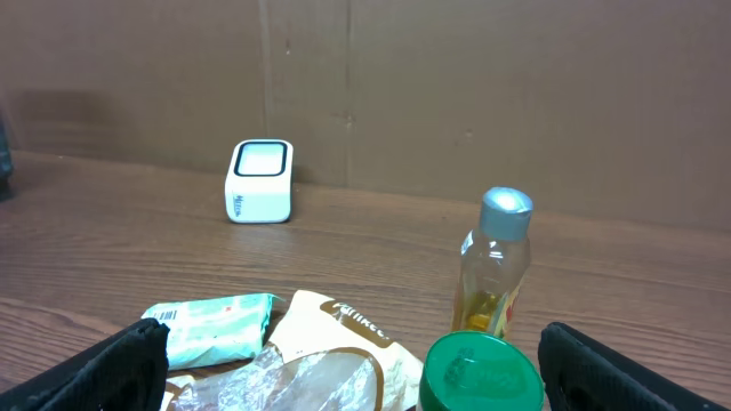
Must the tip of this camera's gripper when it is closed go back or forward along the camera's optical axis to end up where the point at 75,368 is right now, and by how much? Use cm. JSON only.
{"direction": "back", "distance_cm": 2.8}

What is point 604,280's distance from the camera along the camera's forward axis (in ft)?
1.391

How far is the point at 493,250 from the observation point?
0.776ft

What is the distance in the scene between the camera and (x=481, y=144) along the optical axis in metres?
0.563

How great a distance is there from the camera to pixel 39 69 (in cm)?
71.8

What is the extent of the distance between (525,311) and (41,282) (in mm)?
511

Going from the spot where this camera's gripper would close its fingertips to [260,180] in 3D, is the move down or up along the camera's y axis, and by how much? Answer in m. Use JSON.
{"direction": "up", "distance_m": 0.066}

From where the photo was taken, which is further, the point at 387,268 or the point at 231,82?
the point at 231,82

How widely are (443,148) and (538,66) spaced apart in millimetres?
171

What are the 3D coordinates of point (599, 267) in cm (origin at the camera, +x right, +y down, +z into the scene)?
(28.9, 7.8, 44.7)

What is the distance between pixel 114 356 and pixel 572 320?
0.399m

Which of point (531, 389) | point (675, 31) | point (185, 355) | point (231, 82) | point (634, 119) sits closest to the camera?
point (531, 389)

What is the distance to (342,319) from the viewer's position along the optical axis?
28.6 cm

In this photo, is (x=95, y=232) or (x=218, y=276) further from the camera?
(x=95, y=232)

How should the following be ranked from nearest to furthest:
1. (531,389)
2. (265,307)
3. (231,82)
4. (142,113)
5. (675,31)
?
(531,389)
(265,307)
(675,31)
(231,82)
(142,113)

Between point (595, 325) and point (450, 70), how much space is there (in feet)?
1.216

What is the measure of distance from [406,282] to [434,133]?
26.3cm

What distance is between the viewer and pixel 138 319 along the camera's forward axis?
0.350m

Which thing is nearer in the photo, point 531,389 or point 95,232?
point 531,389

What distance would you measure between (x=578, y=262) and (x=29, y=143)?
107.8cm

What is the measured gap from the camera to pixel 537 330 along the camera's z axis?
350 mm

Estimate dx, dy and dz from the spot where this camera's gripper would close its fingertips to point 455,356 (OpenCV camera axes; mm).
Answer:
(55, 55, 123)

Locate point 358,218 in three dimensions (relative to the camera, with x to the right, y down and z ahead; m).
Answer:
(-0.006, 0.022, 0.546)

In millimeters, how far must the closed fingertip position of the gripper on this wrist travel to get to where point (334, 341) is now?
190

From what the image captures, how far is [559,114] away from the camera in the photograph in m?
0.519

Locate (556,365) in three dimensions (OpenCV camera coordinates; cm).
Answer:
(4.7, 3.9, 8.9)

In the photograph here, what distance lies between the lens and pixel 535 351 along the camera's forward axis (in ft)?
1.078
